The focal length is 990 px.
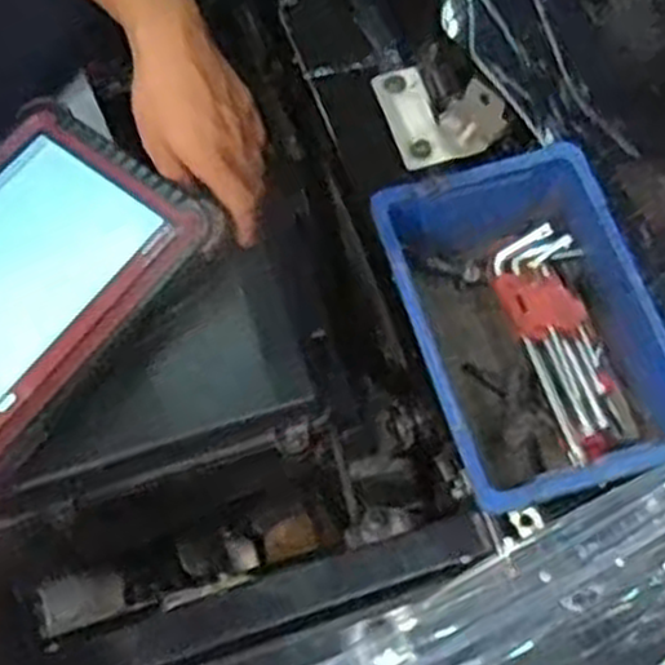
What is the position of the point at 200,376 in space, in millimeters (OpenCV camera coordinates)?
(-96, 32, 715)

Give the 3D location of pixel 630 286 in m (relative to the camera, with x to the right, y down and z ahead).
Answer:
(0.196, -0.031, 0.657)

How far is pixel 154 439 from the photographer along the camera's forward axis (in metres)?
0.702

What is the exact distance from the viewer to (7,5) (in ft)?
2.751

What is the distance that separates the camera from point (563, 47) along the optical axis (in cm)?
73.5

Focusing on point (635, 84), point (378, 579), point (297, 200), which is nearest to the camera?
point (378, 579)

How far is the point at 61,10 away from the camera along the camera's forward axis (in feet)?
2.844

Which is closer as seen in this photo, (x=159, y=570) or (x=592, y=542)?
(x=592, y=542)

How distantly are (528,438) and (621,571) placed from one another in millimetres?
144

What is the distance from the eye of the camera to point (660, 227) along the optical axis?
0.719 meters

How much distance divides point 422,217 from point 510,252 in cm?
6.6

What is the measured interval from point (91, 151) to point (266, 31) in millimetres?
239

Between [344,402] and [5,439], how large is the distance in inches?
11.71

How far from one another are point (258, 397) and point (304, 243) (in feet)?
0.669

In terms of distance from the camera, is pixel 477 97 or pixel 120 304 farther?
pixel 477 97

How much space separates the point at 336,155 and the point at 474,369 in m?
0.285

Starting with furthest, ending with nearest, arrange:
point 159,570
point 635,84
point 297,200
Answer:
point 159,570, point 297,200, point 635,84

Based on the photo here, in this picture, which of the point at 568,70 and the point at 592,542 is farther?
the point at 568,70

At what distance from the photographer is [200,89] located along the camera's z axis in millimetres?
680

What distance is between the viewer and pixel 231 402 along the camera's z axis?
72.1cm

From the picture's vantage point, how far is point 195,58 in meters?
0.676

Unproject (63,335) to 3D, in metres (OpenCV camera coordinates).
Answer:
(-0.184, 0.002, 0.670)

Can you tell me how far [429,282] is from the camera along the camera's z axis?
71.8cm
